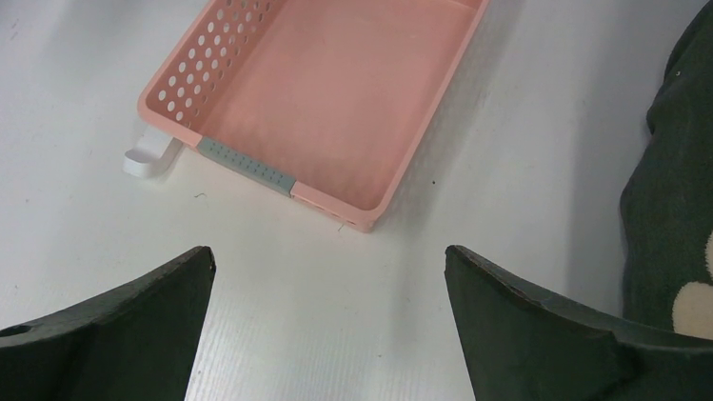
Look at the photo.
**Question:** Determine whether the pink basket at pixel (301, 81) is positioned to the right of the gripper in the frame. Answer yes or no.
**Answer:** No.

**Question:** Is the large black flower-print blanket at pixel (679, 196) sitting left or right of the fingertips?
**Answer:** Right.

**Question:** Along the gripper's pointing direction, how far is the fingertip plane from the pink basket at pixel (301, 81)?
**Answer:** 0.271 meters.

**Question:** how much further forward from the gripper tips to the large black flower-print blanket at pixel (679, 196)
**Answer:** 0.076 meters.

